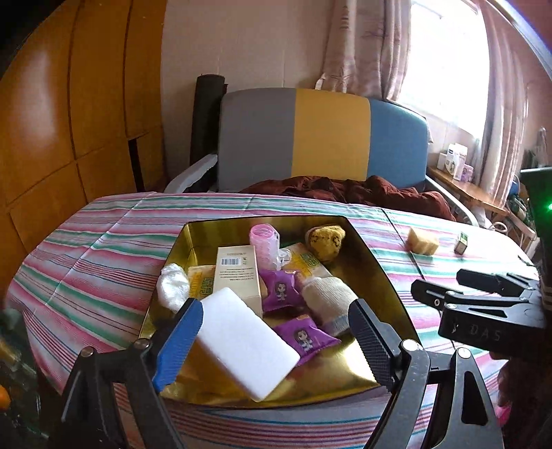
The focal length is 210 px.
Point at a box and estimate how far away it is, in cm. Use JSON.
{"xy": [236, 271], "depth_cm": 24.4}
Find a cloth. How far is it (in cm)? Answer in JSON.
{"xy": [116, 270], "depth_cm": 30.6}
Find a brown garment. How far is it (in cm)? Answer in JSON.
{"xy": [374, 190], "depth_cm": 79.7}
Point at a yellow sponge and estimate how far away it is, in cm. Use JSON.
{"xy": [420, 242], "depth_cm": 35.0}
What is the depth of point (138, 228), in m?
0.422
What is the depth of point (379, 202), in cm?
76.3
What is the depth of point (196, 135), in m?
1.036
